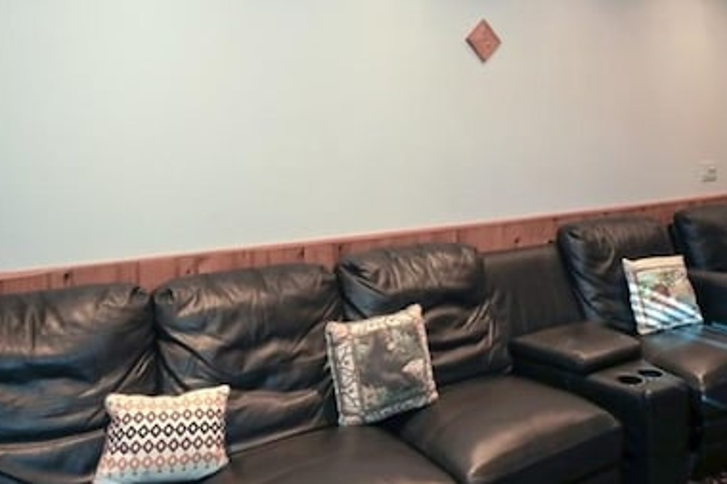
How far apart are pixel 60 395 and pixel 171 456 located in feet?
1.24

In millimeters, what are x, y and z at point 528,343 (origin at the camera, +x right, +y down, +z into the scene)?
(712, 434, 2778)

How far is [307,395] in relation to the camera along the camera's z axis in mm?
2322

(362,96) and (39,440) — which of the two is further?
(362,96)

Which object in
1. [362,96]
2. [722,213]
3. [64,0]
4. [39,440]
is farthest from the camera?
[722,213]

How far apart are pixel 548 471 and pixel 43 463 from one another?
4.83 feet

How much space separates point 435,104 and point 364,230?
0.69 m

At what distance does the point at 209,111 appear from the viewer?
2.59 m

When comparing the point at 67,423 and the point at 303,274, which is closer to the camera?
the point at 67,423

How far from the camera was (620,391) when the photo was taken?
236 centimetres

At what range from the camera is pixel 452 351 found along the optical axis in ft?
8.71

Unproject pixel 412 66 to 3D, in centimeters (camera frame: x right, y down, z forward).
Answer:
(23, -79, 301)

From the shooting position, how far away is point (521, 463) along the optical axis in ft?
6.45

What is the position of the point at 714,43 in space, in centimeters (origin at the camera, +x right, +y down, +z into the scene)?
(227, -129, 411)

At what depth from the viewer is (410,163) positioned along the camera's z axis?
3.04 metres

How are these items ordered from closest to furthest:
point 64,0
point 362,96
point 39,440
point 39,440 < point 64,0 < point 362,96

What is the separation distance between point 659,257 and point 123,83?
2652 mm

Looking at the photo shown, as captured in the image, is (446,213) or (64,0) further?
(446,213)

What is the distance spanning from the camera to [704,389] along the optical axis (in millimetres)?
2454

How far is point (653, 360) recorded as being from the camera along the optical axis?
8.68ft

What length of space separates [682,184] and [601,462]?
251 centimetres

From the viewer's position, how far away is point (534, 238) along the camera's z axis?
11.3ft

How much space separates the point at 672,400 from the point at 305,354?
1348 mm
